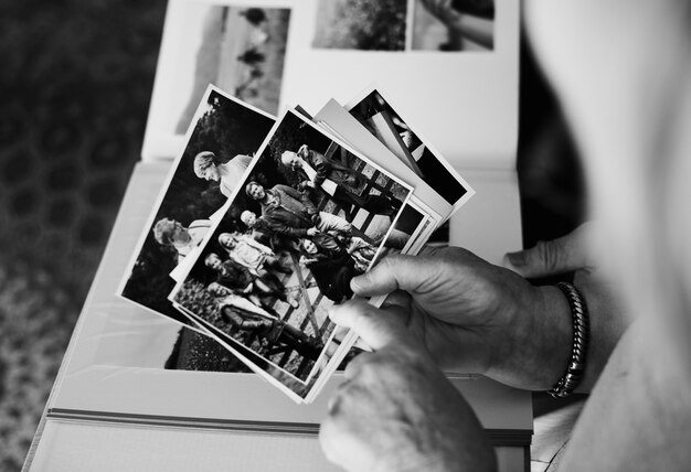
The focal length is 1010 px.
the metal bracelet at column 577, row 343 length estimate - 3 in
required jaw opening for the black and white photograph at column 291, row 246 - 3 in
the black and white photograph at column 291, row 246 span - 5 in
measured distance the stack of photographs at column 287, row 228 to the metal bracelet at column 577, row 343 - 8 in
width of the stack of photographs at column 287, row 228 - 8 in
